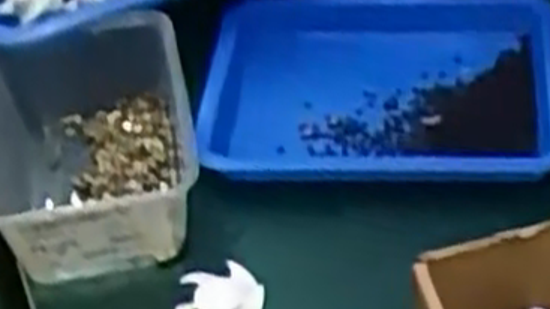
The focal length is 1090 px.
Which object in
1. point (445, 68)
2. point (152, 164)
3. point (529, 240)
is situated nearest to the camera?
point (529, 240)

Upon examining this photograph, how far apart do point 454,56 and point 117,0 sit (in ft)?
0.72

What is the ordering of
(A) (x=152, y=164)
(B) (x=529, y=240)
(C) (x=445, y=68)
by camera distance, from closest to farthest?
1. (B) (x=529, y=240)
2. (A) (x=152, y=164)
3. (C) (x=445, y=68)

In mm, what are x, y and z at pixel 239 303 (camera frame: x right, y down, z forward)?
(-18, 76, 558)

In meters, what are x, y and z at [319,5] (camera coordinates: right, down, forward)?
(0.028, -0.094, 0.691)

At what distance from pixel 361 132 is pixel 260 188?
0.232 ft

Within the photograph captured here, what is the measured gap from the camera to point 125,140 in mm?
665

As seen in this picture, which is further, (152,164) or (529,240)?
(152,164)

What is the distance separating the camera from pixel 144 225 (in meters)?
0.57

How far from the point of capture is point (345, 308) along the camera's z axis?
1.821ft

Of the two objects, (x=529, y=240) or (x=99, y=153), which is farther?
(x=99, y=153)

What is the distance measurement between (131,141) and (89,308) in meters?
0.12

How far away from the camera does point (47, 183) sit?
659 millimetres

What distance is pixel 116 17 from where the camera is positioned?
677 millimetres

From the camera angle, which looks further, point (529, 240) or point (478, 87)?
point (478, 87)

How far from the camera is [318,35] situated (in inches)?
27.44

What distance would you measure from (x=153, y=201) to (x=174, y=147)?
0.10 metres

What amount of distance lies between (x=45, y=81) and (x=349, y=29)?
19.4 cm

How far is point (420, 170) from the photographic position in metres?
0.61

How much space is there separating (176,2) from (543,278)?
0.31m

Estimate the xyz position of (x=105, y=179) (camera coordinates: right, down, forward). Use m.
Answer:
(-0.097, 0.014, 0.640)

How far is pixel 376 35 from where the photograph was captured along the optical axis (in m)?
0.71

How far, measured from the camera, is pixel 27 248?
578 millimetres
